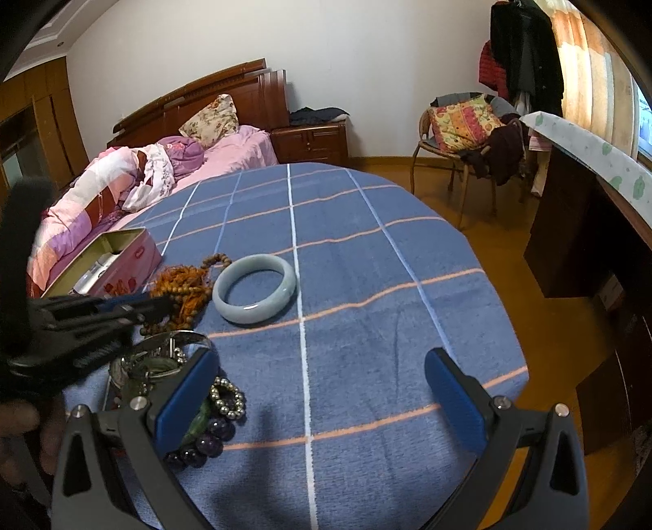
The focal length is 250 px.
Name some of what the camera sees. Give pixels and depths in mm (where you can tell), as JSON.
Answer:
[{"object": "dark desk", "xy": [579, 228]}, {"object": "pale green jade bangle", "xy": [255, 288]}, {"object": "purple bead bracelet", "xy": [204, 442]}, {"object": "open pink tin box", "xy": [122, 261], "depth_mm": 215}, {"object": "bed", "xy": [163, 171], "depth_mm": 945}, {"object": "chair", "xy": [424, 126], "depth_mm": 1156}]

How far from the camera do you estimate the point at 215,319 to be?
195 millimetres

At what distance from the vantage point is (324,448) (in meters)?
0.11

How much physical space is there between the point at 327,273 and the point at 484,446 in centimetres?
17.7

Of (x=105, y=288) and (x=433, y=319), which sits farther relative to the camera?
(x=105, y=288)

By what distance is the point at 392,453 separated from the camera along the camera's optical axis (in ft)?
0.32

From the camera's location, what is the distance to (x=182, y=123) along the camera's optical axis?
5.109ft

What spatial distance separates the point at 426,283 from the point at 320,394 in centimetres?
11.0

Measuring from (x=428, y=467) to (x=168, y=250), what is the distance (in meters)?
0.35

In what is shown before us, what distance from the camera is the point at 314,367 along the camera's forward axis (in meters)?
0.15

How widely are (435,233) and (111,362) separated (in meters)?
0.32

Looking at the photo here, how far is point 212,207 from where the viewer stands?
350mm

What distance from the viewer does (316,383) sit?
142 millimetres

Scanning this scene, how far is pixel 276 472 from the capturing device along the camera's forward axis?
0.331ft

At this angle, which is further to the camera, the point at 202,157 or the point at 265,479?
the point at 202,157

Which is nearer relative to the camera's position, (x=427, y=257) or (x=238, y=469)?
(x=238, y=469)

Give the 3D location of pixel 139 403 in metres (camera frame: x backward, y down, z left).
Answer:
(-0.060, 0.042, 0.060)

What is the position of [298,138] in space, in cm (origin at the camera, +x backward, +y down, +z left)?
(-153.0, -97.4, 13.7)
